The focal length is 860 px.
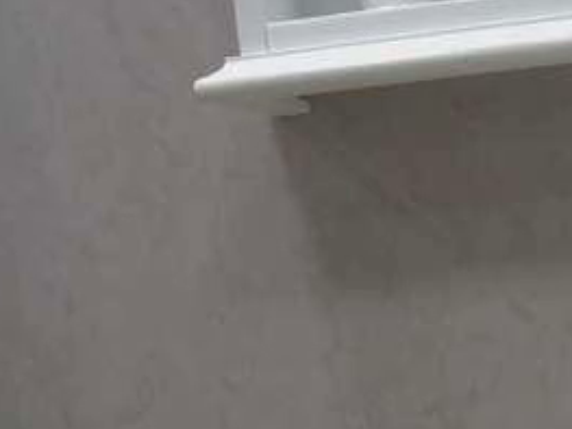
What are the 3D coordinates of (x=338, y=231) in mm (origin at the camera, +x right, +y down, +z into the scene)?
(38, 13, 615)

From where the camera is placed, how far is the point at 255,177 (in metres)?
0.632

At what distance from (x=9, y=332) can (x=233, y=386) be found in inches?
7.19

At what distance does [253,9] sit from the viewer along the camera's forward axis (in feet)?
1.722

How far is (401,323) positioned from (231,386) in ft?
0.453

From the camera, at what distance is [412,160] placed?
59.6 cm

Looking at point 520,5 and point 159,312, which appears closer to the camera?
point 520,5

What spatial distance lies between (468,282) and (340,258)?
0.093m

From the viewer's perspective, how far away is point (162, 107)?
653 mm

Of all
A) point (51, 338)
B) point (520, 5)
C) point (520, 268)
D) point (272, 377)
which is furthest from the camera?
point (51, 338)

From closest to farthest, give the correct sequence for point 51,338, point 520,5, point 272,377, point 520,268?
point 520,5 < point 520,268 < point 272,377 < point 51,338

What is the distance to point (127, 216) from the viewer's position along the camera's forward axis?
0.665 m

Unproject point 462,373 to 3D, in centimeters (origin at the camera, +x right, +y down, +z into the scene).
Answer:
(12.4, 11.2, 59.0)

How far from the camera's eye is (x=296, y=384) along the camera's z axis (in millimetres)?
629

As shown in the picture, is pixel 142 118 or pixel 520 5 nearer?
pixel 520 5

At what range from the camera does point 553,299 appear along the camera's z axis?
56.9 cm

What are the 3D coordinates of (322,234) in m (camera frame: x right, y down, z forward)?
(0.027, 0.015, 0.618)

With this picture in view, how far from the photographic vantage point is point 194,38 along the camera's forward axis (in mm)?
643

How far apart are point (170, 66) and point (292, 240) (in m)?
0.151

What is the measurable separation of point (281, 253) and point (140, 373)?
0.146 metres

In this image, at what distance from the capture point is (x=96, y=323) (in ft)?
2.218

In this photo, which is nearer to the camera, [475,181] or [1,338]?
[475,181]

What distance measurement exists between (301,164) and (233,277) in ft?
0.317
